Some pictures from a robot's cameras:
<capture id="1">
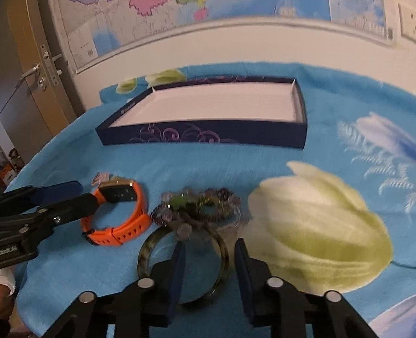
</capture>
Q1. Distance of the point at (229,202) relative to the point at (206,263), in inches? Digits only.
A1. 1.8

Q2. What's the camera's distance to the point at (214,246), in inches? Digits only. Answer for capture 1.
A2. 5.0

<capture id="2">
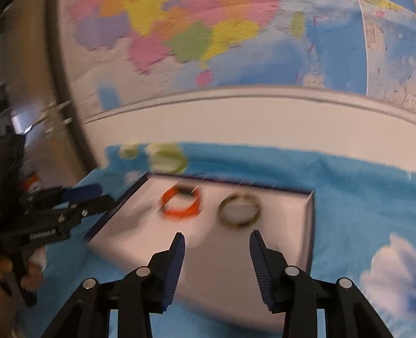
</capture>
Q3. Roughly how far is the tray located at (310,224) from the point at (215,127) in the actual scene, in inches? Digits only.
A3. 9.6

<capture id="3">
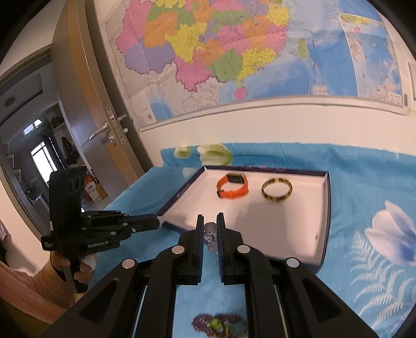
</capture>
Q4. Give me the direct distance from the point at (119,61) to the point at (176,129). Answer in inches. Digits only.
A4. 16.9

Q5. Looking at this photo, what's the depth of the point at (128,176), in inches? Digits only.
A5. 26.8

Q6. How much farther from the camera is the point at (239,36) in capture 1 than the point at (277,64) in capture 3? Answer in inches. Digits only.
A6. 4.6

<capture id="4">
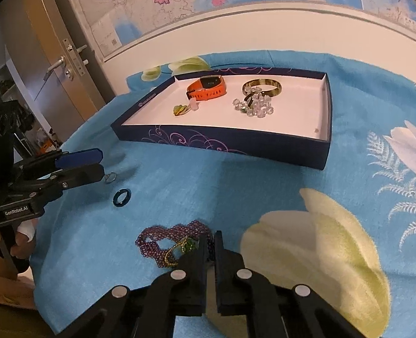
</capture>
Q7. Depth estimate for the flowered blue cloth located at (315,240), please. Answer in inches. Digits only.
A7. 4.1

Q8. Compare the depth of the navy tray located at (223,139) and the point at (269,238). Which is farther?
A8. navy tray located at (223,139)

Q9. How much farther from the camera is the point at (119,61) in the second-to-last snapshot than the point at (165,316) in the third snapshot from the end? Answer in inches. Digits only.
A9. 12.1

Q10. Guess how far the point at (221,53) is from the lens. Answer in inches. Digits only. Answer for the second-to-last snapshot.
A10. 11.2

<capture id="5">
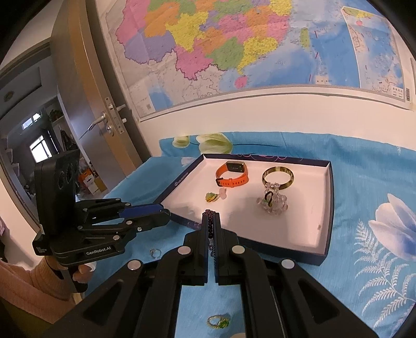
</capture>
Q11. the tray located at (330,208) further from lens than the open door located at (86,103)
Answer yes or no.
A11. No

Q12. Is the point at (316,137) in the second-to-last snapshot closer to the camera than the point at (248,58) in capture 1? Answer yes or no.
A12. Yes

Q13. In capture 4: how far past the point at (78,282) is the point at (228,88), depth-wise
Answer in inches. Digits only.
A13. 7.0

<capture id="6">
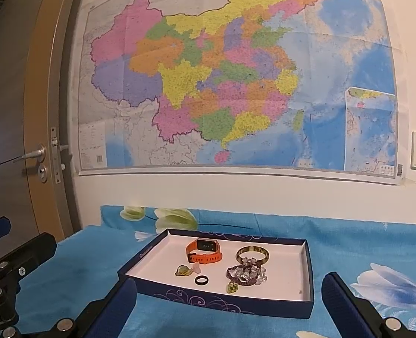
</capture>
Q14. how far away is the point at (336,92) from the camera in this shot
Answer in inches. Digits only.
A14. 16.6

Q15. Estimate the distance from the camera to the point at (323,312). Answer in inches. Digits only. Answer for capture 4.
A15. 1.8

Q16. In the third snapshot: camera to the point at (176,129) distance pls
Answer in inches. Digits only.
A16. 20.8

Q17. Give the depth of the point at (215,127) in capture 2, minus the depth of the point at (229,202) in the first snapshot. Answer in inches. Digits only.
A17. 8.3

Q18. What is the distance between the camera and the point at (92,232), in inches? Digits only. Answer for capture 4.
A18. 6.5

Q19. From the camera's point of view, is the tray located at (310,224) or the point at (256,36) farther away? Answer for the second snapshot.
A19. point at (256,36)

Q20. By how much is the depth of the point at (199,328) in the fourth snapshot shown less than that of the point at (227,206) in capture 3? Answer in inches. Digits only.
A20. 8.5

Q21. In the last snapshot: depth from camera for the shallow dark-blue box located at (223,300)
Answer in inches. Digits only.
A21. 10.2

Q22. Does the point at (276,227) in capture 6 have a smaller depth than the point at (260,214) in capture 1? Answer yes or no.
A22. No

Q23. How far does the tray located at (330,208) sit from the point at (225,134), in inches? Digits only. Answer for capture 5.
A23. 12.9

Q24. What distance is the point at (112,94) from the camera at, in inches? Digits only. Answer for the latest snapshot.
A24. 24.0

